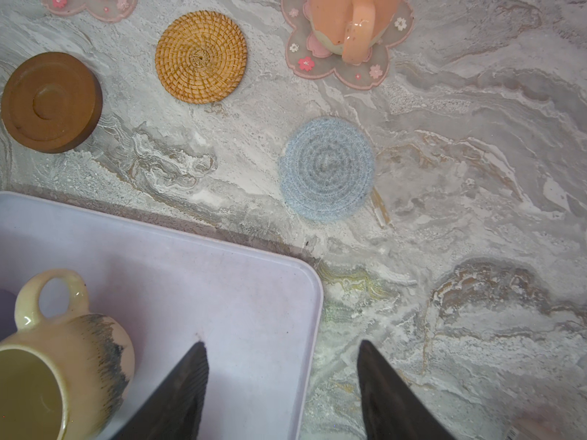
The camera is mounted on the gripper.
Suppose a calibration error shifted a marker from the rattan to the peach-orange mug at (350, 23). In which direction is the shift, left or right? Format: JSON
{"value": "right"}
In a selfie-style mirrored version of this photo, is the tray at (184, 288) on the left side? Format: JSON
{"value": "no"}
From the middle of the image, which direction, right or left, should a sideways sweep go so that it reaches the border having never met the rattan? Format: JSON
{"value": "right"}
